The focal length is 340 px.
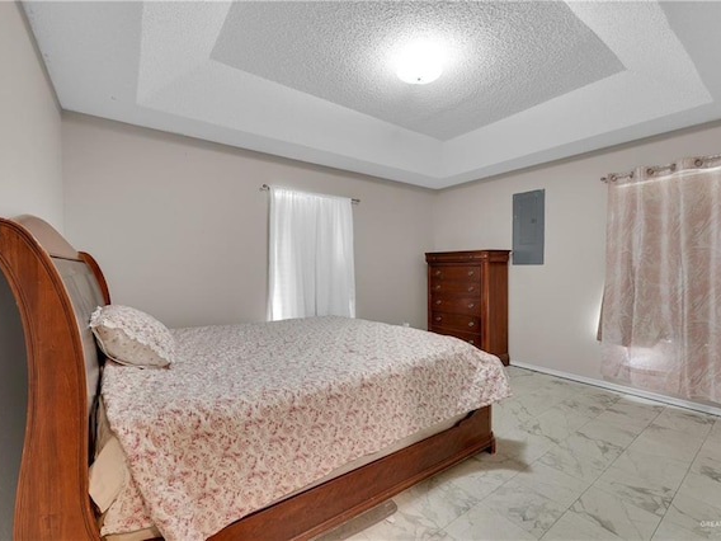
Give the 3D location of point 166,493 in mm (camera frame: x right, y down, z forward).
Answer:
(-587, 678, 1034)

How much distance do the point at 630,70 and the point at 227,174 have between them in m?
3.35

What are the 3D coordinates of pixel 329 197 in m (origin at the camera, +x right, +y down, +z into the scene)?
(-0.34, -0.81, 3.74)

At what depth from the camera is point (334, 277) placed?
380 cm

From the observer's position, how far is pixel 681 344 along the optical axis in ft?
8.67

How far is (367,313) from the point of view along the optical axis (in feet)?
13.7

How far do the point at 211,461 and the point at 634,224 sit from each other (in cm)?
356

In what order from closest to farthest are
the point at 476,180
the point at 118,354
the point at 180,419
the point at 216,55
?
the point at 180,419 < the point at 118,354 < the point at 216,55 < the point at 476,180

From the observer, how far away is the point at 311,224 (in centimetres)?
362

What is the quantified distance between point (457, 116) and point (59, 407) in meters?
3.50

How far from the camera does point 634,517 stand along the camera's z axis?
1542 mm

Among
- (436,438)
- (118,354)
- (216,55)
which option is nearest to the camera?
(118,354)

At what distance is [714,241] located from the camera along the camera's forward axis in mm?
2491

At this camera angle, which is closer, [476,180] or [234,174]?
[234,174]

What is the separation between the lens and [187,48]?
213cm

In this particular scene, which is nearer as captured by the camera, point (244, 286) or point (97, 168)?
point (97, 168)

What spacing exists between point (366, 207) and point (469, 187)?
4.63ft

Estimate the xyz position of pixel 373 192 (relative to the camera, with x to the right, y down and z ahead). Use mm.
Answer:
(172, -974, 4193)

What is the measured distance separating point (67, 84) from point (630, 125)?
3999 millimetres

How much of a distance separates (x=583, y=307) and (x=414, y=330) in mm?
1999

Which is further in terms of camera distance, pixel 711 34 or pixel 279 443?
pixel 711 34

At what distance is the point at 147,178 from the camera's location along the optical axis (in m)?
2.81

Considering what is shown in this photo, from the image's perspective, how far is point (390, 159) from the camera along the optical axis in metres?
3.66
